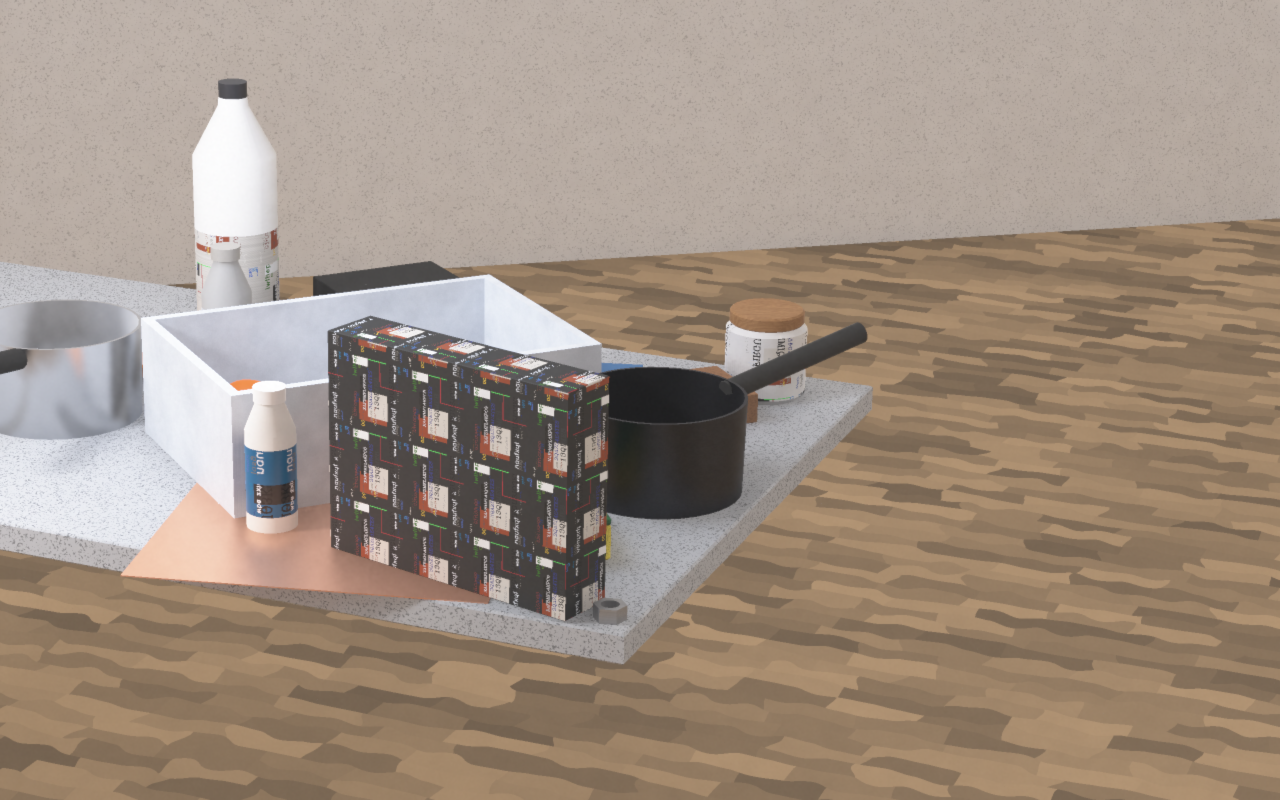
> the depth at the bottle located at (x=270, y=462)? Answer in a sentence.
Measured from the camera, the bottle located at (x=270, y=462) is 249 cm away.
> how far between pixel (x=652, y=281) and the pot located at (x=69, y=376)
Answer in a sentence.
The distance of pixel (x=652, y=281) from the pot located at (x=69, y=376) is about 331 cm.
> The box located at (x=469, y=464) or the pot located at (x=69, y=376), farther from camera? Answer in a sentence.
Checking the box located at (x=469, y=464) against the pot located at (x=69, y=376), the farther from the camera turns out to be the pot.
> In the actual world, the bottle located at (x=270, y=462) is how far from the jar located at (x=765, y=341)? Answer in a sentence.
The distance from the bottle located at (x=270, y=462) to the jar located at (x=765, y=341) is 60 cm.
> Tell me how far it is between the box located at (x=469, y=464) and pixel (x=292, y=209). Answer in a sentence.
distance from the box located at (x=469, y=464) to pixel (x=292, y=209) is roughly 361 cm
> What distance separates pixel (x=1263, y=374) from the camera? Tell me briefly.
Pixel (x=1263, y=374) sits 545 cm from the camera.
> Depth estimate for the jar located at (x=765, y=341), please. Answer in a sentence.
The distance from the camera to the jar located at (x=765, y=341) is 286 cm.
